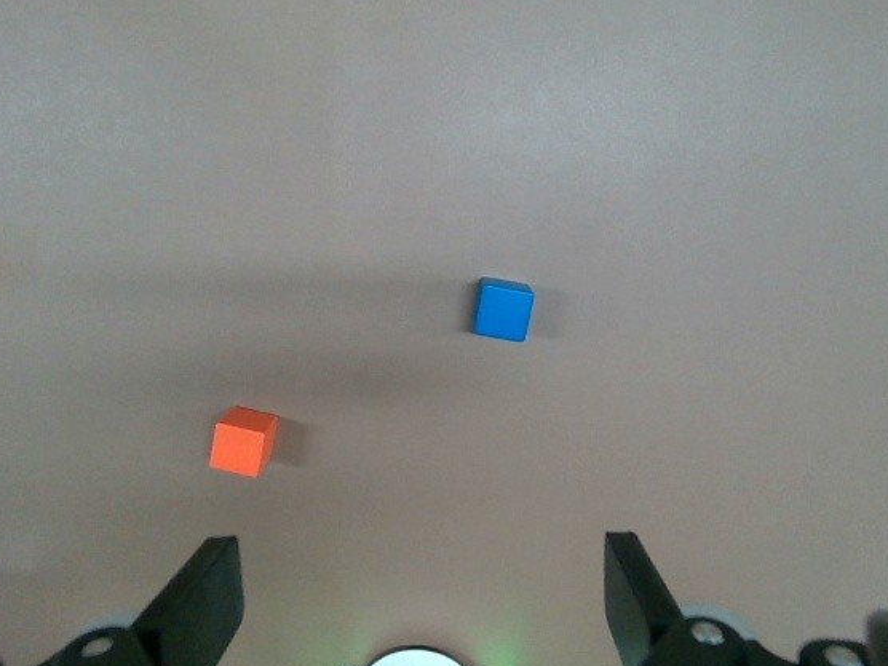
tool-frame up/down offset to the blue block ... up by 2.7 centimetres
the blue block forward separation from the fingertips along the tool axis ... 42.7 centimetres
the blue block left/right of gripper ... right
